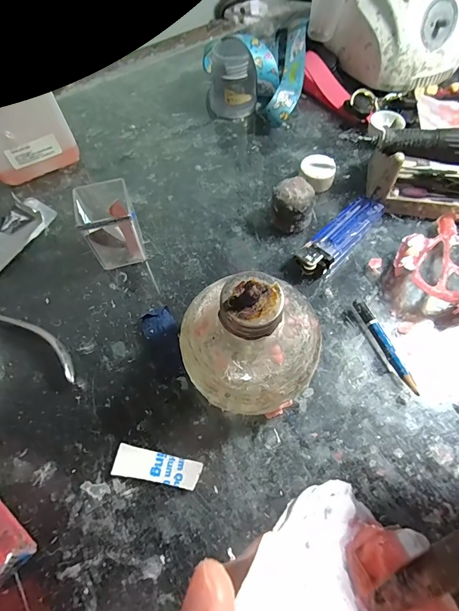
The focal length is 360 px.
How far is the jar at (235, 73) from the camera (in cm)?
33.0
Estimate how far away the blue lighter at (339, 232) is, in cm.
26.4
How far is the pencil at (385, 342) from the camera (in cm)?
22.5
